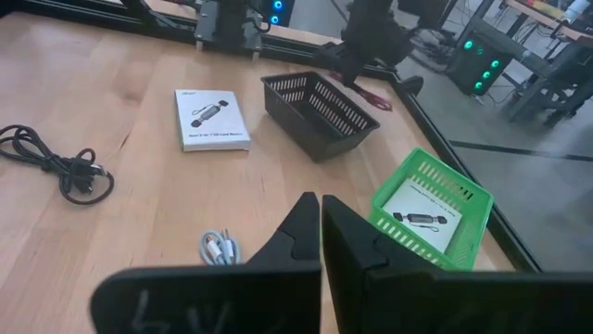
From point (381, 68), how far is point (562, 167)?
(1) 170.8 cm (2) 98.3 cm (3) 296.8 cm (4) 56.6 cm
3
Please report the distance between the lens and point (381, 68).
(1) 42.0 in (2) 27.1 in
2
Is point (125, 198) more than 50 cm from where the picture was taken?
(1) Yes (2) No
2
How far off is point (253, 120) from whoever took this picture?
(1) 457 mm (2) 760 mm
1
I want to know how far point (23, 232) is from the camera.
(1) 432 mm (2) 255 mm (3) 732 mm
2
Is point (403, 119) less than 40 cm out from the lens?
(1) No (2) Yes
1
